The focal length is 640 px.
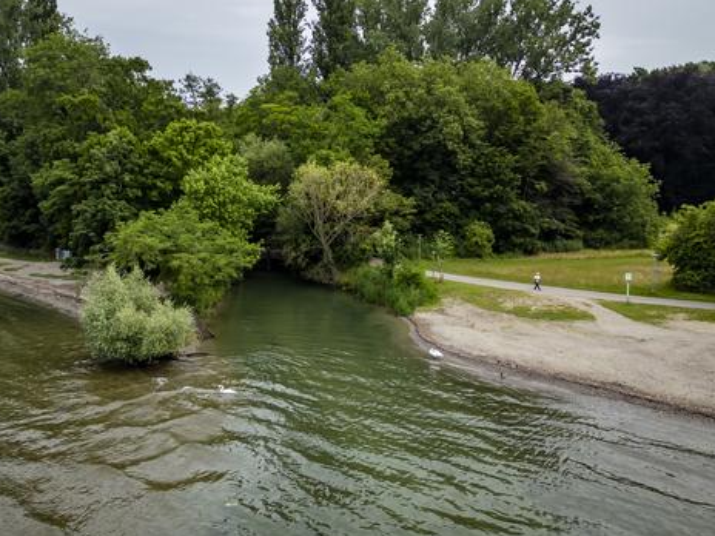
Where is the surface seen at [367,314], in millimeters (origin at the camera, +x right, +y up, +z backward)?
(599, -2761, -37603)

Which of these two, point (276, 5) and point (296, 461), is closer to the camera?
point (296, 461)

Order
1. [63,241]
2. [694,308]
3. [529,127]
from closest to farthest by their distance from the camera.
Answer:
1. [694,308]
2. [63,241]
3. [529,127]

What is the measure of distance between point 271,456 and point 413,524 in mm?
5052

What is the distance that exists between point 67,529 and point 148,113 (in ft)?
148

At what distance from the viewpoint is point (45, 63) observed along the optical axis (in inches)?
2136

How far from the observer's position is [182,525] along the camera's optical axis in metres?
14.2

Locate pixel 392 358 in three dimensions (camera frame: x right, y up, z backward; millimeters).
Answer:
(1539, -3981, -28230)

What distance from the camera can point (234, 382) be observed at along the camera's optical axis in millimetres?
23912

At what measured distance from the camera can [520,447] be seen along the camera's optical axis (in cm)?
1883

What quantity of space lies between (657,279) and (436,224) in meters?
21.1

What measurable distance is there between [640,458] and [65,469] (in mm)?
15571

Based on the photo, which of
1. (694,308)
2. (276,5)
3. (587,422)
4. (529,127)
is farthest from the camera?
(276,5)

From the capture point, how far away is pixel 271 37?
249 feet

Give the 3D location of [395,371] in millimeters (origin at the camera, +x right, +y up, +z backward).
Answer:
(1550, -4250, -26121)

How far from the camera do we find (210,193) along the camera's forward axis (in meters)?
40.4

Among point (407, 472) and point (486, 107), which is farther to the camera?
point (486, 107)

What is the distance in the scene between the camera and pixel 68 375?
2409 cm

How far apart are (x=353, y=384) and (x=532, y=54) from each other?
63.0 meters

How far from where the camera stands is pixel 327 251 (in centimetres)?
4792

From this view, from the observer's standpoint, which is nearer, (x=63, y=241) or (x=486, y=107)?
(x=63, y=241)

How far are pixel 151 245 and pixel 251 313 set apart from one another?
7236 millimetres

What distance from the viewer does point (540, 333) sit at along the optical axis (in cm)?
3086
